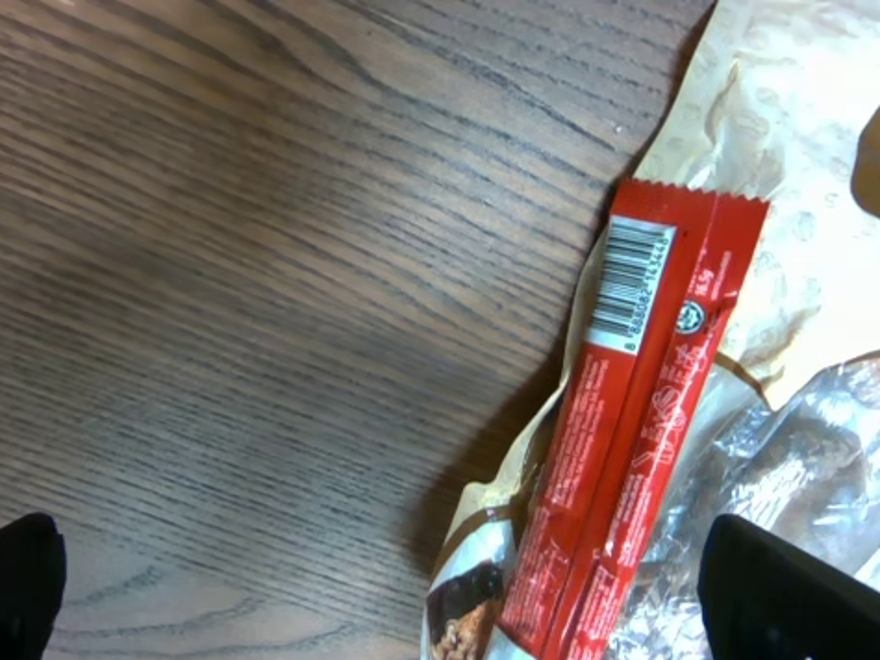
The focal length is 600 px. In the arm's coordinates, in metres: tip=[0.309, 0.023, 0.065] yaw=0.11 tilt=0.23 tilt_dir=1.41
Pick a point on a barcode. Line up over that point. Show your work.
Barcode: at (638, 240)
Spot straight below the gripper: (354, 393)
Error right in the picture ≈ 0.069 m
Error up in the picture ≈ 0.045 m
Picture right, in the arm's axes = (cos(yaw), sin(yaw)) = (cos(0.11), sin(0.11)) = (0.994, 0.110)
Picture up, in the arm's axes = (-sin(yaw), cos(yaw)) = (-0.110, 0.994)
Move = error right * picture right + error up * picture up = 0.069 * (0.994, 0.110) + 0.045 * (-0.110, 0.994) = (0.064, 0.052) m
Target = tip + move = (0.309, 0.023) + (0.064, 0.052) = (0.373, 0.075) m
Distance to move = sqrt(0.064^2 + 0.052^2) = 0.082 m
Lined up to begin with (within 0.02 m)? 0.082 >= 0.02, so no
